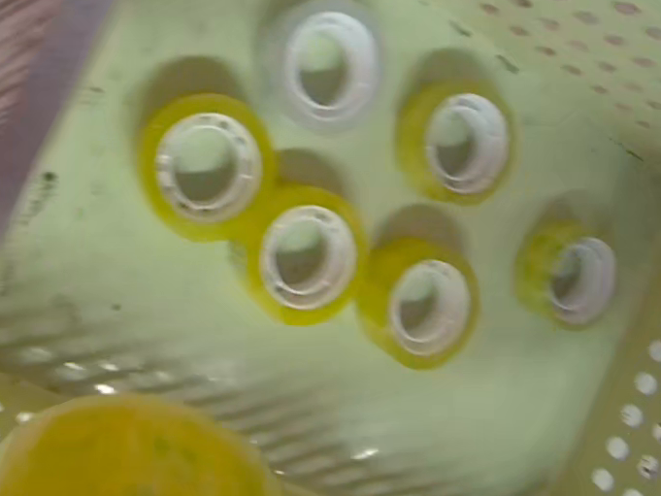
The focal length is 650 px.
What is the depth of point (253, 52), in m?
0.239
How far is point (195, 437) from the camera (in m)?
0.084
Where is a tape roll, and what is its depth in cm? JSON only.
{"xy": [415, 302], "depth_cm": 27.4}
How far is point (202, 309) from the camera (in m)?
0.245
